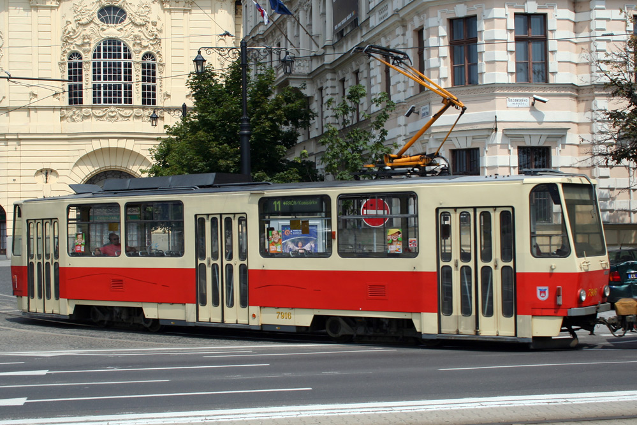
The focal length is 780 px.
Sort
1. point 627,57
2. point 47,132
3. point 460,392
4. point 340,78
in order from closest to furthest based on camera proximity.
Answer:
point 460,392
point 627,57
point 340,78
point 47,132

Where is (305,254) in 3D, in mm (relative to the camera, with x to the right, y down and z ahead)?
(-228, 721, 13320)

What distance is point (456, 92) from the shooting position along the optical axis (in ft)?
74.7

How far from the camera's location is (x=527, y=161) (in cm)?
2266

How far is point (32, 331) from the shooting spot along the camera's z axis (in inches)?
631

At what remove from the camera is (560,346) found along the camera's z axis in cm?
1210

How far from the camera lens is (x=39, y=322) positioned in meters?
17.7

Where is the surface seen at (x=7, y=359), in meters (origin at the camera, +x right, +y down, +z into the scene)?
(-4.83, 2.28, 12.15)

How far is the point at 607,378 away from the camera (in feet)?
30.2

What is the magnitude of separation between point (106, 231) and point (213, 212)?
8.82 ft

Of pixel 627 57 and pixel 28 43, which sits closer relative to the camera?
pixel 627 57

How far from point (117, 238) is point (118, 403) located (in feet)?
24.5

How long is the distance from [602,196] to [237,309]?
43.7 feet

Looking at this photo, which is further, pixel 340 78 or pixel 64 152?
pixel 64 152

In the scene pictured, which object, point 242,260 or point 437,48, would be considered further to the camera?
point 437,48

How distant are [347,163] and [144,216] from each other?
7195mm

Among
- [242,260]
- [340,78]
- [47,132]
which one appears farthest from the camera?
[47,132]

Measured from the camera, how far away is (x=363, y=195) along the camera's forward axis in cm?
1279

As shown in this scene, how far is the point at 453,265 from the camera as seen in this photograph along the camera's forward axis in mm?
12016

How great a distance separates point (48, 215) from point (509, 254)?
9.77 metres

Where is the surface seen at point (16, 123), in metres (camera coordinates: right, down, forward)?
(-18.01, -5.30, 46.69)

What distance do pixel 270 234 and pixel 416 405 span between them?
20.4ft

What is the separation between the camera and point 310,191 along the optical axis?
13234 millimetres
